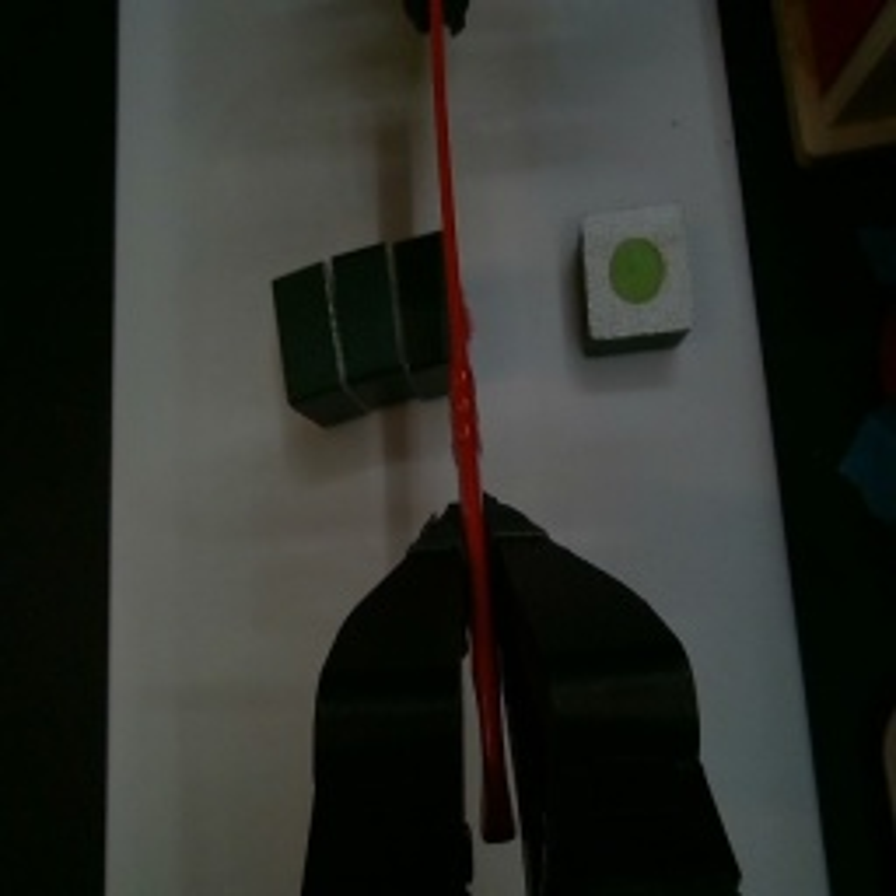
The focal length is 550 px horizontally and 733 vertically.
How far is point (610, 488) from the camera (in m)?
0.218
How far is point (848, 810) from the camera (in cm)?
19.4
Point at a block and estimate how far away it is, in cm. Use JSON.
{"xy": [635, 267], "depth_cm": 21.1}
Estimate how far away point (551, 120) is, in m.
0.241
